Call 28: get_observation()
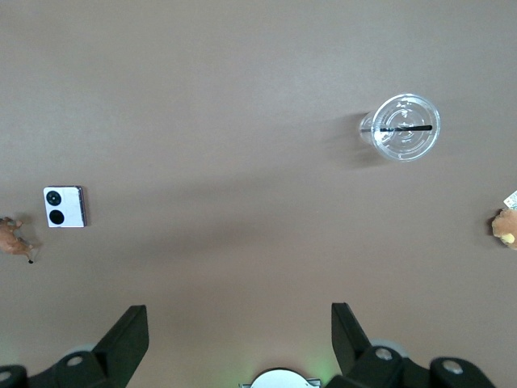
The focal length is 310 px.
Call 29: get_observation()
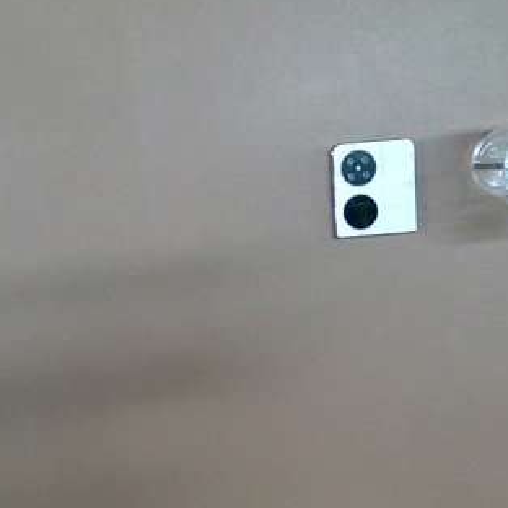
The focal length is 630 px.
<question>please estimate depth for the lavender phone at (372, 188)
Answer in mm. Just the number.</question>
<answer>582</answer>
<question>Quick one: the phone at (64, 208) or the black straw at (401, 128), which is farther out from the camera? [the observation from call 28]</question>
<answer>phone</answer>
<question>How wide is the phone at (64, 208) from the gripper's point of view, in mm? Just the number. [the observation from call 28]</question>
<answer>80</answer>
